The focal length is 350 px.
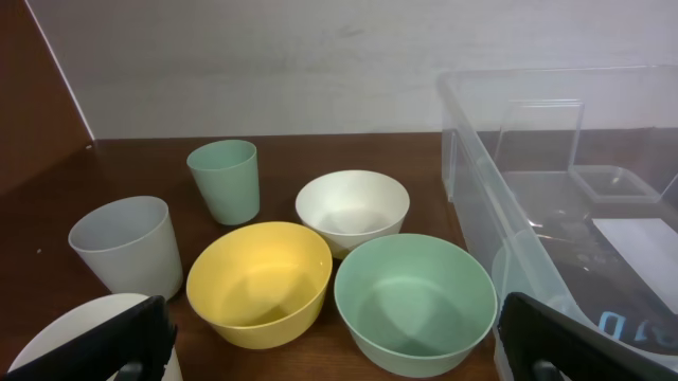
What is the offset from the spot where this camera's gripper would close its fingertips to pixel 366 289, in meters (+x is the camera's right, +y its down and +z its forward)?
(0.023, 0.054, 0.212)

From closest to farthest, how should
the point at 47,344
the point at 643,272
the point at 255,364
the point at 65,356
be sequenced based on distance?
the point at 65,356, the point at 47,344, the point at 255,364, the point at 643,272

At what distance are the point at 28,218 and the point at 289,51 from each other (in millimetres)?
439

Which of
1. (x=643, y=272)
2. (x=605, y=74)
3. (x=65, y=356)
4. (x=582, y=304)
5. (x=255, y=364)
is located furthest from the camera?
(x=605, y=74)

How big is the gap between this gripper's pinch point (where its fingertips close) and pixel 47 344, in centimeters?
20.1

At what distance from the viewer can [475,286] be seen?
0.890 ft

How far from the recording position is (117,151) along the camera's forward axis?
620 mm

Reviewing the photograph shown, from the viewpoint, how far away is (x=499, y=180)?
24.1 centimetres

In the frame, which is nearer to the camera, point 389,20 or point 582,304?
point 582,304

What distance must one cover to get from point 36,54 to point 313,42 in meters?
0.456

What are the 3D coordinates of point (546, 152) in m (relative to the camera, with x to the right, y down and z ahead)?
(0.278, -0.052, 0.462)

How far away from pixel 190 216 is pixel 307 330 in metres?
0.238

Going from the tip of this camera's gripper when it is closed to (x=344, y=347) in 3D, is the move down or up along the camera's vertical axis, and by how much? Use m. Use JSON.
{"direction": "down", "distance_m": 0.091}

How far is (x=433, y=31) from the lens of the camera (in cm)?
52.7

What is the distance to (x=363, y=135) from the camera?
61.7 cm

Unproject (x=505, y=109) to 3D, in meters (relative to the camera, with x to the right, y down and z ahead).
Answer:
(0.210, -0.104, 0.436)

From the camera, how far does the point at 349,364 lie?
259 millimetres

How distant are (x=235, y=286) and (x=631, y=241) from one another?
39.5cm

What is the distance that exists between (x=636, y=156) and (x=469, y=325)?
1.223 ft

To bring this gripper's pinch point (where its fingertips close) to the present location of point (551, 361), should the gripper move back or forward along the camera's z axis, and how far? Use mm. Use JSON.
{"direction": "back", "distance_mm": 21}

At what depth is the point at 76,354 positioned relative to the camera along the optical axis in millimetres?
63

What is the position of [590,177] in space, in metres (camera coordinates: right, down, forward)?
(0.332, -0.019, 0.453)

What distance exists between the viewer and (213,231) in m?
0.409

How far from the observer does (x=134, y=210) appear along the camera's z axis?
1.047ft

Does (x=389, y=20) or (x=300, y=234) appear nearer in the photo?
(x=300, y=234)

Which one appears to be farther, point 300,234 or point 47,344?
point 300,234

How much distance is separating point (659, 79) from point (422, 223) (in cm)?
33.0
